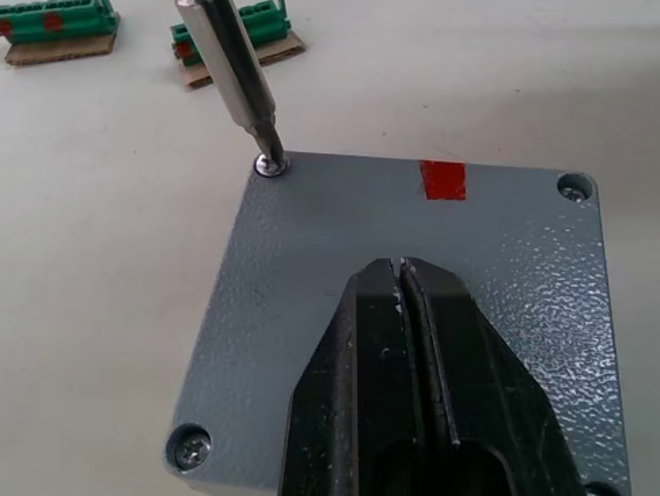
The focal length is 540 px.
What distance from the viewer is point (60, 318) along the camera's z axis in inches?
6.34

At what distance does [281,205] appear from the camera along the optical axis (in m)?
0.113

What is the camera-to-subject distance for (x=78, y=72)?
0.220 meters

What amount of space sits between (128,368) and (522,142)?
0.483 ft

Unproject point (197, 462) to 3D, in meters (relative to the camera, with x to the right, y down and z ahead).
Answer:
(-0.022, 0.035, 0.090)

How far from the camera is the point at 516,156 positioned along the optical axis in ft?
0.599

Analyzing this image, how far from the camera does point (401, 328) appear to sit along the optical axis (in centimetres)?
7.6

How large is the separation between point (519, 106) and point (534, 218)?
0.336 feet

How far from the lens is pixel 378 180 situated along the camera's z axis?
11.5 cm

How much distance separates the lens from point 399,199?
111mm

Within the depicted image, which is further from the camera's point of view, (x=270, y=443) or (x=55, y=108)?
(x=55, y=108)

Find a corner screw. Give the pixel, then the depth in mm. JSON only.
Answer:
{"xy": [268, 165], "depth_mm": 118}

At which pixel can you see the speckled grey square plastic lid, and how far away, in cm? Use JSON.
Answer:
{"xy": [346, 228], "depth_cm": 10.9}

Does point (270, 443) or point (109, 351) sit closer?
point (270, 443)

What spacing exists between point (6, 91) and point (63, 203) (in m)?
0.072

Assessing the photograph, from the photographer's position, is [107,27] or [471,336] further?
[107,27]

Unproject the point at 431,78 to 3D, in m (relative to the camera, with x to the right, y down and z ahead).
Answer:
(0.039, -0.066, 0.205)

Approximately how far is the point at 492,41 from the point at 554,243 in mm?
139

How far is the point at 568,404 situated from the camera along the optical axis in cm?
8.8
